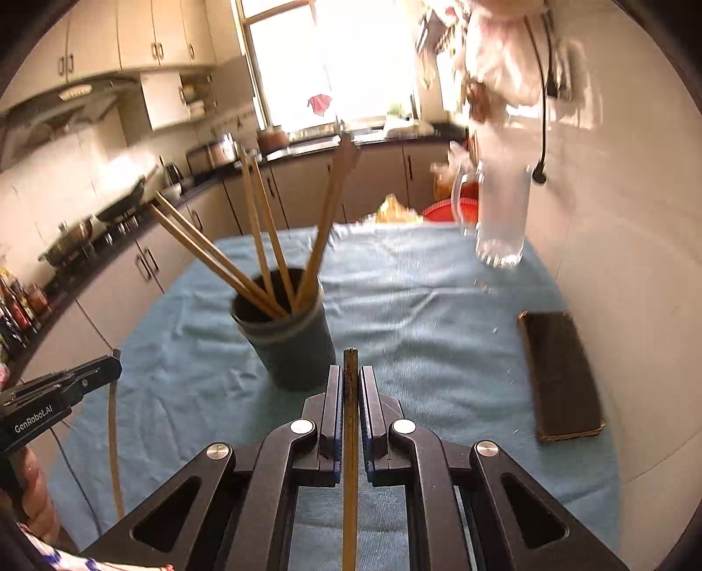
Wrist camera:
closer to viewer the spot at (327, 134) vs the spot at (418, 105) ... spot at (418, 105)
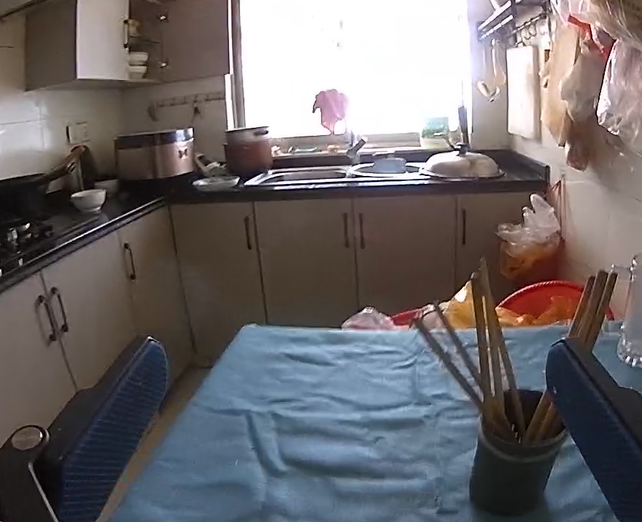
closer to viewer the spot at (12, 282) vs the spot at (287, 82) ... spot at (12, 282)
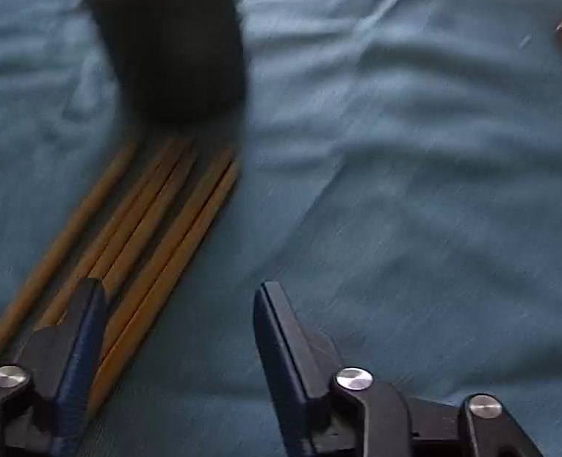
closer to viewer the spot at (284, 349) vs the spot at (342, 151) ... spot at (284, 349)
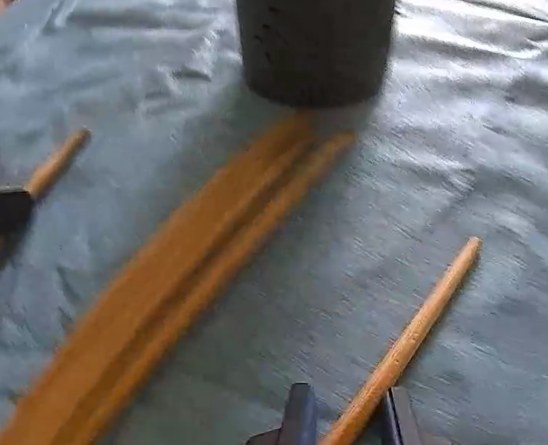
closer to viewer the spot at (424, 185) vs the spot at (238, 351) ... spot at (238, 351)
